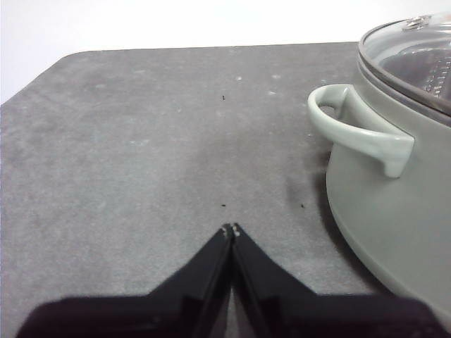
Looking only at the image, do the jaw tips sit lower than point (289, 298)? No.
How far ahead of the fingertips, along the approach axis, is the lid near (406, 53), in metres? Close to 0.155 m.
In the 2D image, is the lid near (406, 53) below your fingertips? No.
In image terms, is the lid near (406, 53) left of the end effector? no
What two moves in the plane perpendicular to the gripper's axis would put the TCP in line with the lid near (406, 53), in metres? You'd move 0.138 m right and 0.069 m up.
